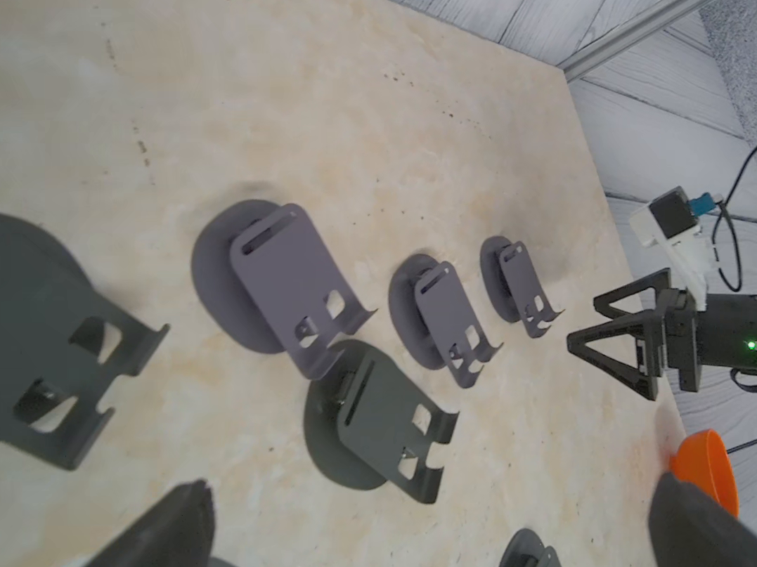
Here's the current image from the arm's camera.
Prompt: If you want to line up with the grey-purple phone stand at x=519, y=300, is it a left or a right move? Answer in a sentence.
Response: To line up with the grey-purple phone stand at x=519, y=300, the gripper must shift right.

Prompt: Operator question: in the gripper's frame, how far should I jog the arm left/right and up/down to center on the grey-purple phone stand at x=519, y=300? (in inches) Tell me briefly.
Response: Go 3.7 in right and 6.7 in down.

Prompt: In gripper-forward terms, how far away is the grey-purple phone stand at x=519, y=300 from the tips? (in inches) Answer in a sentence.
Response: The along-axis distance from the fingertips to the grey-purple phone stand at x=519, y=300 works out to 12.3 in.

